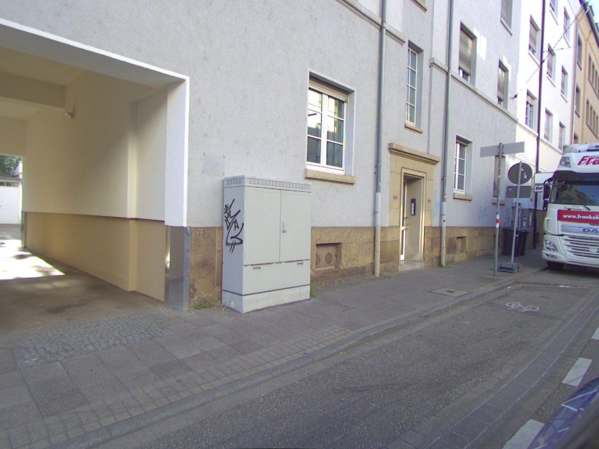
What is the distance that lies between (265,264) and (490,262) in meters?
9.30

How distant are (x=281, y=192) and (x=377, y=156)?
367cm

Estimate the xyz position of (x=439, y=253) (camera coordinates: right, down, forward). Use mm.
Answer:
(4002, 805, 10955)

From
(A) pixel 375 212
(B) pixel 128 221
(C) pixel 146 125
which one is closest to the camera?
(C) pixel 146 125

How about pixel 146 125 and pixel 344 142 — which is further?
pixel 344 142

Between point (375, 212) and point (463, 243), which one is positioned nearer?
point (375, 212)

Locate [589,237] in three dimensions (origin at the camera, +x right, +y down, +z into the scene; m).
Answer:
(7.89, 0.33, 10.71)

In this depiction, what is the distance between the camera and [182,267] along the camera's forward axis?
5.06 meters

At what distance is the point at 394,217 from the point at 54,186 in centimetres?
871

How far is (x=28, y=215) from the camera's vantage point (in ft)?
39.2

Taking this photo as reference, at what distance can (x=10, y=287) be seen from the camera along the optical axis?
5.85m

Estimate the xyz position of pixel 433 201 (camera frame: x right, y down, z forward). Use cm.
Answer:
(370, -63, 1057)

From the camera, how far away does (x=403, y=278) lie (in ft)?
26.8

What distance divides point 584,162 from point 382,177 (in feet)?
21.5

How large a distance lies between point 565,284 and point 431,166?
4062mm

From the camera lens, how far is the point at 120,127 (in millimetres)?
6219

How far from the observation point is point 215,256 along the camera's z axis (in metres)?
5.36

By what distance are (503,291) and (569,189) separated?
17.6 feet

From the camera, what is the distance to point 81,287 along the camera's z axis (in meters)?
6.12

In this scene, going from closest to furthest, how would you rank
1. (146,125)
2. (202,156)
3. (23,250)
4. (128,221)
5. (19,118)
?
(202,156)
(146,125)
(128,221)
(23,250)
(19,118)

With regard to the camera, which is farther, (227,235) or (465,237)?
(465,237)

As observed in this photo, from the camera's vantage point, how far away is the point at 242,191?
16.8 feet

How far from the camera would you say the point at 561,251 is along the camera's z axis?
1116cm
